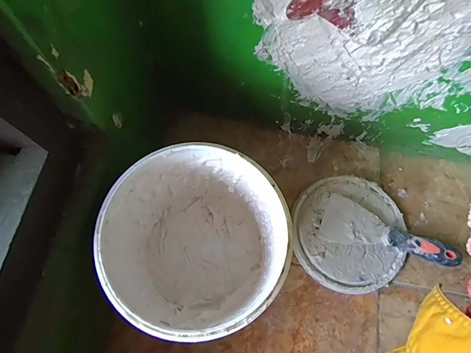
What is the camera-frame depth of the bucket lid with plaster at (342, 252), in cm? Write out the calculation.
Edges: (349, 174), (349, 294)
True span across the line of sight ~ 18.4 cm
Apparent span = 294 - 174 = 120 px
Focal length ~ 310 px
Depth = focal length * true span / apparent span = 310 * 18.4 / 120 = 47.5 cm
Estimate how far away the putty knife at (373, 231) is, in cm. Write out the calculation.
Edges: (325, 208), (458, 265)
True span across the line of sight ~ 21.5 cm
Apparent span = sqrt((458 - 325)**2 + (265 - 208)**2) = 145 px
Depth = focal length * true span / apparent span = 310 * 21.5 / 145 = 46.0 cm
